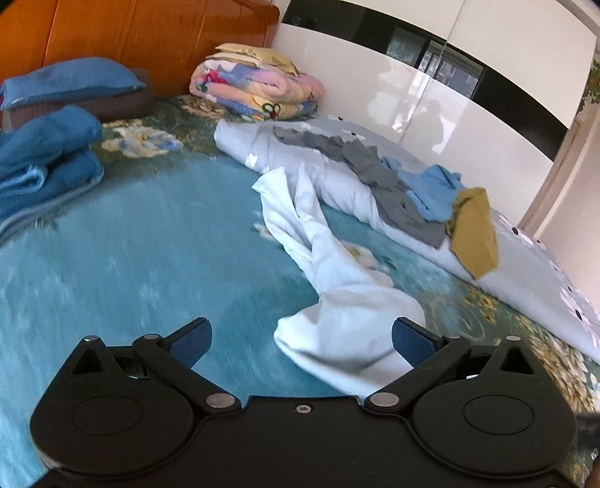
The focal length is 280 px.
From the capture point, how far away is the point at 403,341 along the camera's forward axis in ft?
0.402

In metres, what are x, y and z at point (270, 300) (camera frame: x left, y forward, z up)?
(0.039, 0.312, -0.058)

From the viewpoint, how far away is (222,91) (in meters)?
0.954

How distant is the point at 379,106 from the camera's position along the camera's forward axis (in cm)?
158.9

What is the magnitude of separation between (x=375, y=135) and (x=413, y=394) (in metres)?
1.477

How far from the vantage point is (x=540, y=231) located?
8.382 ft

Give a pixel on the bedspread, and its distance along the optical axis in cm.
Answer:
(150, 240), 31.2 cm

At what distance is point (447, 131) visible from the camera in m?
1.514

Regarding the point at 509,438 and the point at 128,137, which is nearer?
the point at 509,438

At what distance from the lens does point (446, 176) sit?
0.607m

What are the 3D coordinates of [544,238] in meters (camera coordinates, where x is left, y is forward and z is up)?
(-2.922, 2.478, 0.142)

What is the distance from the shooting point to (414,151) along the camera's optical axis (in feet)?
5.404

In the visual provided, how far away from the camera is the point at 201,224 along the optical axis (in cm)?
38.0

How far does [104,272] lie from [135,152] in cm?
35.7

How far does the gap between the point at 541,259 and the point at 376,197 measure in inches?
37.53

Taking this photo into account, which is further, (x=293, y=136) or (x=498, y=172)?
(x=498, y=172)

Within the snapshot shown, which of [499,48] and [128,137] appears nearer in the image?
[128,137]

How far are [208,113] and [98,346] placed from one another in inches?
38.60
